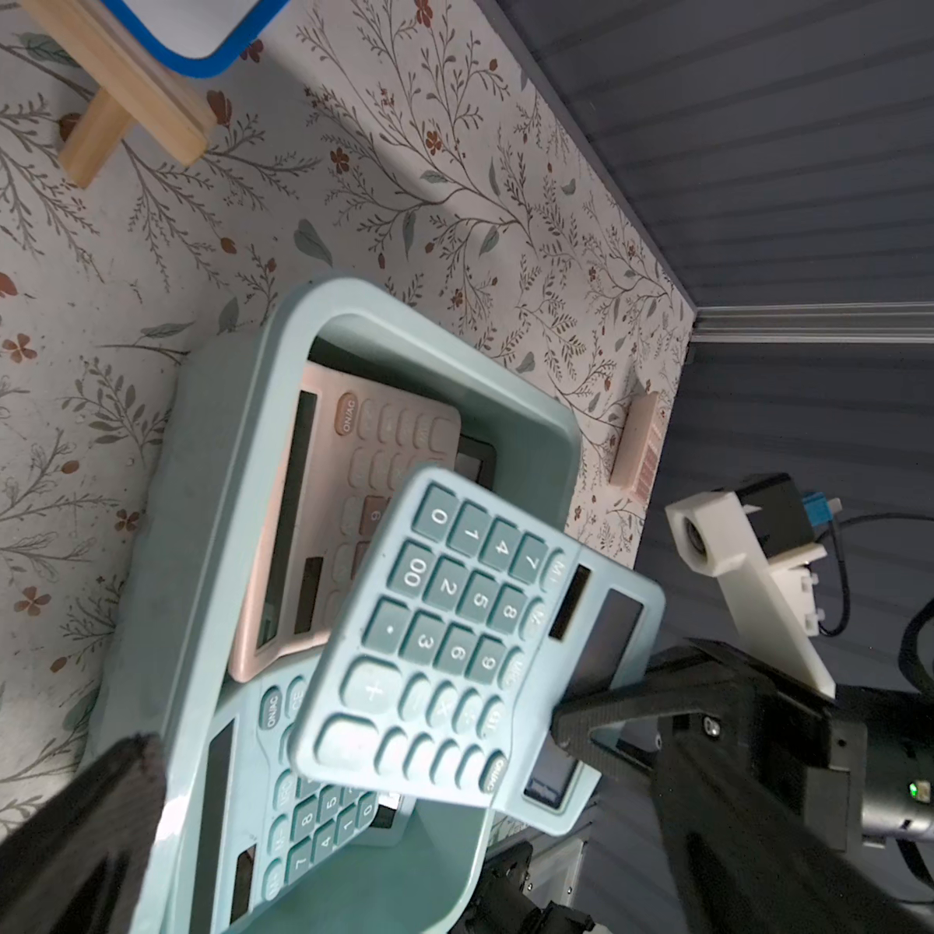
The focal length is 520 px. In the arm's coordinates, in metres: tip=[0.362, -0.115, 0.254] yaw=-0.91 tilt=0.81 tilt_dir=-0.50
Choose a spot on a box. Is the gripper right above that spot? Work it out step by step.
Box: pixel (212, 518)
Spot straight below the gripper: (73, 513)
Offset right in the image ≈ 0.012 m
Offset up in the image ≈ 0.021 m
Image right, in the arm's axes = (cos(yaw), sin(yaw)) = (cos(-0.91), sin(-0.91)) = (0.614, -0.790)
Image up, in the arm's axes = (-sin(yaw), cos(yaw)) = (0.790, 0.614)
Move = offset right × image right + offset up × image up = 0.012 × (0.614, -0.790) + 0.021 × (0.790, 0.614) = (0.024, 0.003) m
Target = tip + move = (0.362, -0.115) + (0.024, 0.003) = (0.386, -0.112) m
Length of the move = √(0.024² + 0.003²) = 0.024 m
Lined up (within 0.02 m)? 0.024 ≥ 0.02, so no
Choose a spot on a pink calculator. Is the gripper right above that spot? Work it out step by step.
Pink calculator: pixel (351, 485)
Spot straight below the gripper: (73, 513)
Offset right in the image ≈ 0.087 m
Offset up in the image ≈ 0.017 m
Image right, in the arm's axes = (cos(yaw), sin(yaw)) = (cos(-0.91), sin(-0.91)) = (0.614, -0.790)
Image up, in the arm's axes = (-sin(yaw), cos(yaw)) = (0.790, 0.614)
Move = offset right × image right + offset up × image up = 0.087 × (0.614, -0.790) + 0.017 × (0.790, 0.614) = (0.067, -0.058) m
Target = tip + move = (0.362, -0.115) + (0.067, -0.058) = (0.429, -0.173) m
Length of the move = √(0.067² + (-0.058)²) = 0.089 m
Lined up (within 0.02 m)? 0.089 ≥ 0.02, so no
